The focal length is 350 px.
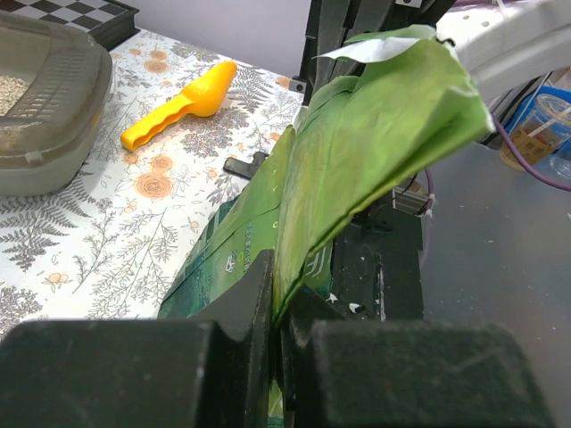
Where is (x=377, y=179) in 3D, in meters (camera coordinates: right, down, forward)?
(0.020, -0.008, 0.071)

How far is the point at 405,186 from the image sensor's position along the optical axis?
0.556 meters

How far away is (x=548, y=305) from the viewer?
18.78 inches

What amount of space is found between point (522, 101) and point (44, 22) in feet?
2.682

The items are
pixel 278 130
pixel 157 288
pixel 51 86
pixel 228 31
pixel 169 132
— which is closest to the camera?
pixel 157 288

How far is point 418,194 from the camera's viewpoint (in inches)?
21.75

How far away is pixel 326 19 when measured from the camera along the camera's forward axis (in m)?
0.244

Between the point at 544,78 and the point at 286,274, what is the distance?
0.800 meters

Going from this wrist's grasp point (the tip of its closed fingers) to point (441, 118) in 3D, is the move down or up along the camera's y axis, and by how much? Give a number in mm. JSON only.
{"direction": "up", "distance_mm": 36}

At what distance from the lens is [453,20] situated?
36.7 cm

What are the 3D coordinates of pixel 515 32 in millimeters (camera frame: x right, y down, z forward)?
(251, -196, 367)

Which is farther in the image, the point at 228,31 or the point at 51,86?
the point at 228,31

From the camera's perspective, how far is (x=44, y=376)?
0.100 ft

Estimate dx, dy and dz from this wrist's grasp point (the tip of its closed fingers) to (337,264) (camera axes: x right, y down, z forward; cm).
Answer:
(7.5, 4.0, 28.4)

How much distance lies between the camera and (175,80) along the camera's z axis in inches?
23.15

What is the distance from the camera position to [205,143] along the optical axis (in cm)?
51.0

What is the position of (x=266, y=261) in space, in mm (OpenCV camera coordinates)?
(-4, 16, 125)

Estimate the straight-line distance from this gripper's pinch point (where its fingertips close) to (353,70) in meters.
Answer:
0.147

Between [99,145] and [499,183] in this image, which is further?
[499,183]

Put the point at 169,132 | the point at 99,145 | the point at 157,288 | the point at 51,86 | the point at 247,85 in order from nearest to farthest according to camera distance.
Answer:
1. the point at 157,288
2. the point at 51,86
3. the point at 99,145
4. the point at 169,132
5. the point at 247,85

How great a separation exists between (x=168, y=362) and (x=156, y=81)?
0.621 metres

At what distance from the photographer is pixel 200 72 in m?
0.623

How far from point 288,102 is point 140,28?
0.329m

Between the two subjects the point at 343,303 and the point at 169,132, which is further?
the point at 169,132

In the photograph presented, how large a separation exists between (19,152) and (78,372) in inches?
14.82

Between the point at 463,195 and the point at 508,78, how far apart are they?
224mm

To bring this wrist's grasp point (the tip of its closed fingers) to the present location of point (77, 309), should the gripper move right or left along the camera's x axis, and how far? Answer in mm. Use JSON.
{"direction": "left", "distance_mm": 186}
